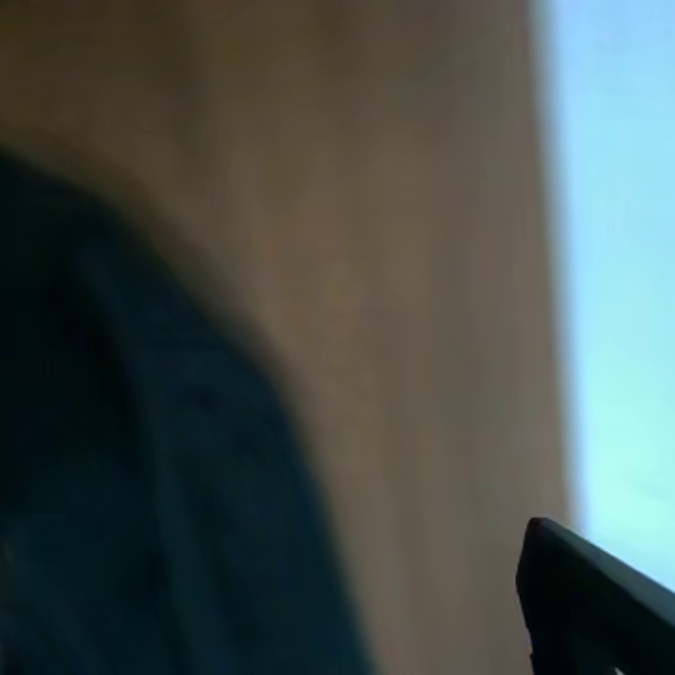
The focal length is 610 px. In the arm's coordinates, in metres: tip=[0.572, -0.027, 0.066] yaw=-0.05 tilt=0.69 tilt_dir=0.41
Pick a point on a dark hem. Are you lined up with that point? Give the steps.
Dark hem: pixel (47, 377)
Going straight down, the gripper lands at: (97, 433)
Offset right in the picture ≈ -0.011 m
Offset up in the picture ≈ 0.015 m
Picture right, in the arm's axes = (cos(yaw), sin(yaw)) = (cos(-0.05), sin(-0.05)) = (0.999, -0.050)
Picture up, in the arm's axes = (-sin(yaw), cos(yaw)) = (0.050, 0.999)
Move = offset right · picture right + offset up · picture up = -0.011 · (0.999, -0.050) + 0.015 · (0.050, 0.999) = (-0.010, 0.016) m
Goal = tip + move = (0.572, -0.027) + (-0.010, 0.016) = (0.562, -0.011) m
Length of the move = √((-0.010)² + 0.016²) = 0.019 m
Lined up (within 0.02 m)? 0.019 < 0.02, so yes
